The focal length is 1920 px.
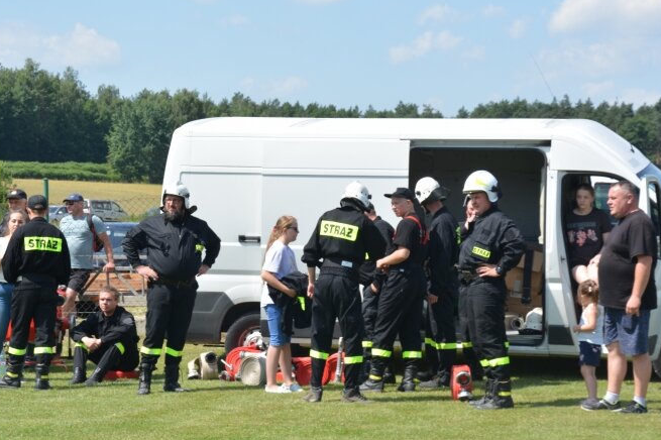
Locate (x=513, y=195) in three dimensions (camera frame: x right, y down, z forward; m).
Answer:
(2.33, -0.31, 24.47)

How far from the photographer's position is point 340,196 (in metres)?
19.8

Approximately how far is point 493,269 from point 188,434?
329 centimetres

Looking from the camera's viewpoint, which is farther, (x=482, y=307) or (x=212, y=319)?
(x=212, y=319)

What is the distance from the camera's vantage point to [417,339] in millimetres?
17884

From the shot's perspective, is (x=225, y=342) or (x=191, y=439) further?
(x=225, y=342)

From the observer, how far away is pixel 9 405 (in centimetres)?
1649

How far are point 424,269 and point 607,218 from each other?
2436 millimetres

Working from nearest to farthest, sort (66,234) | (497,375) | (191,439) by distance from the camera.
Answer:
(191,439) → (497,375) → (66,234)

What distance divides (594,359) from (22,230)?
5676 mm

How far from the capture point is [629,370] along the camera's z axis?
2086 centimetres

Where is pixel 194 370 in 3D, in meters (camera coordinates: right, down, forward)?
(-1.42, 1.57, 20.01)

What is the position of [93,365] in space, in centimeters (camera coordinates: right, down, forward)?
(-270, 166, 2180)

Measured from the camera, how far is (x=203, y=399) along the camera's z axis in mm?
17143

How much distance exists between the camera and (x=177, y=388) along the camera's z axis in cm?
1819

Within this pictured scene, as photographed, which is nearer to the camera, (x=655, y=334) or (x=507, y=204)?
(x=655, y=334)

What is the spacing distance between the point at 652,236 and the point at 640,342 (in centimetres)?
84

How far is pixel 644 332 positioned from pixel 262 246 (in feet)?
19.5

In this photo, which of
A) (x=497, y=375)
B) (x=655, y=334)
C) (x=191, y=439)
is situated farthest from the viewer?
(x=655, y=334)

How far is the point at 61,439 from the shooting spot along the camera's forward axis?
13.4 metres

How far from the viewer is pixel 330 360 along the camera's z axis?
1908cm

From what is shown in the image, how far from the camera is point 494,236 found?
622 inches

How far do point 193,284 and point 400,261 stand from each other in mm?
2255
